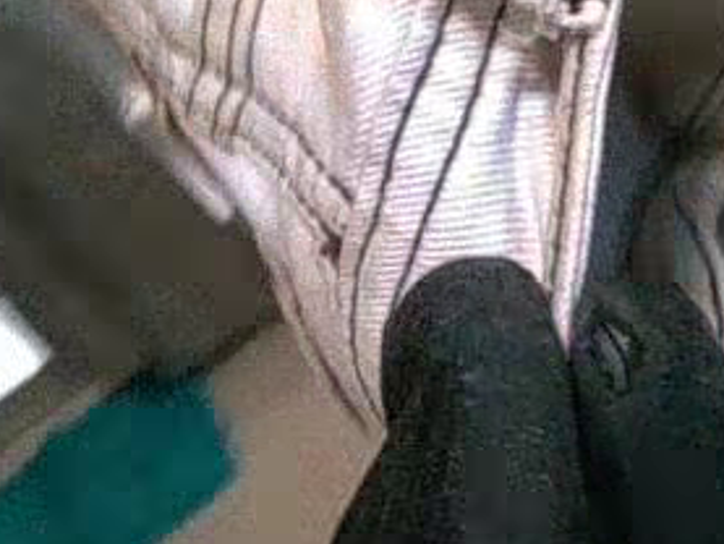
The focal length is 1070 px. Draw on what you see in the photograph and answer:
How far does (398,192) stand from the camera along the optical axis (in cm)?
11.7

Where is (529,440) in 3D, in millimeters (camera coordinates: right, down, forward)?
(11, 11, 67)

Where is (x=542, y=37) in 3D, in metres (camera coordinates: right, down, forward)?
(0.019, -0.024, 0.108)

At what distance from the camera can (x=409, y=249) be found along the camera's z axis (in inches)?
4.58

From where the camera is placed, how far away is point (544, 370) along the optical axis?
76mm

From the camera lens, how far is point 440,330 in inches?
3.26

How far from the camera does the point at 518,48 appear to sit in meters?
0.109

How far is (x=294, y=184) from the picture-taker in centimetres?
13.4

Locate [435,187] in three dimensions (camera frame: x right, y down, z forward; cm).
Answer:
(0.8, -0.9, 11.4)

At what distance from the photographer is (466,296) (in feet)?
0.288

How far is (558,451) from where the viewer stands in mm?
68

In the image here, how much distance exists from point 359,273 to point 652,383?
0.173ft

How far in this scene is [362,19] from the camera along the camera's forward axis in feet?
0.381
